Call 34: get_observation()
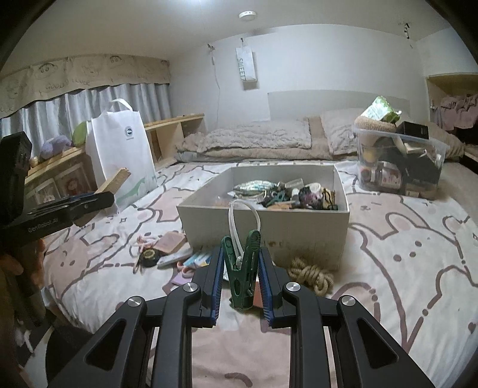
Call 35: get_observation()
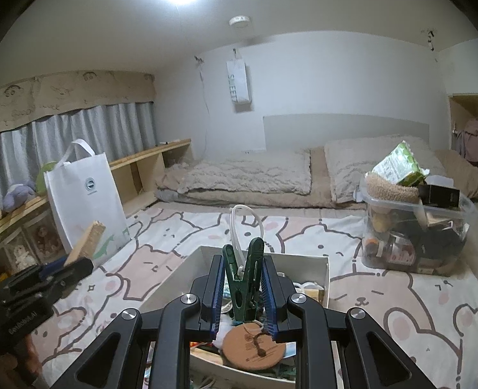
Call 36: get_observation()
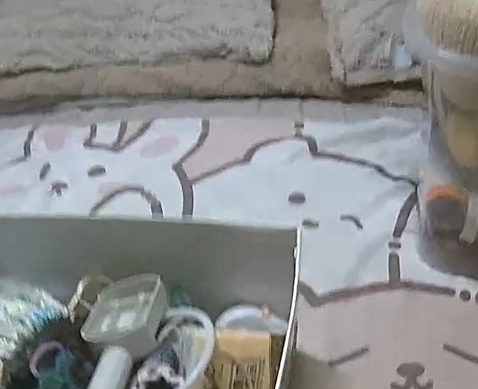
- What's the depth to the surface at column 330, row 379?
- 319 millimetres
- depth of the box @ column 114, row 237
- 316 millimetres
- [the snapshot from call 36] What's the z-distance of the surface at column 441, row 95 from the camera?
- 393 millimetres
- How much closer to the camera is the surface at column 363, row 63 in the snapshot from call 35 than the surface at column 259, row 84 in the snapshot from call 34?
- 340 millimetres
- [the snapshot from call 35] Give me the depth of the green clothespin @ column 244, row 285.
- 105 millimetres
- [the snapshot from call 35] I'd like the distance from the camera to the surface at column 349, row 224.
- 625 millimetres
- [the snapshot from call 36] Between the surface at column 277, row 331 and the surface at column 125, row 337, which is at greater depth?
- the surface at column 277, row 331
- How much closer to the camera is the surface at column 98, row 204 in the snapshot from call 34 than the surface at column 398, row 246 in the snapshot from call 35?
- 210 millimetres
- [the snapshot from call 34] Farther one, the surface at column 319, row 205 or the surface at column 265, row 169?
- the surface at column 265, row 169
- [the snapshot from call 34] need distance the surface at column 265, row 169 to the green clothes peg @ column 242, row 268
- 436 millimetres
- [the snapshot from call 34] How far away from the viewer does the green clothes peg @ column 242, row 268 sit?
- 108 millimetres
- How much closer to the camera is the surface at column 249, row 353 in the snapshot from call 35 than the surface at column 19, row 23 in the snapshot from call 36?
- 570 millimetres
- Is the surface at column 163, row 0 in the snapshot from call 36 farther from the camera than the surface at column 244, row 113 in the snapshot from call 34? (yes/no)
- no
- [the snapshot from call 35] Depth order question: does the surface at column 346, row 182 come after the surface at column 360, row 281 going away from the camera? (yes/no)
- yes
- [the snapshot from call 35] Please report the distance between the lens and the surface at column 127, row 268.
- 551 millimetres
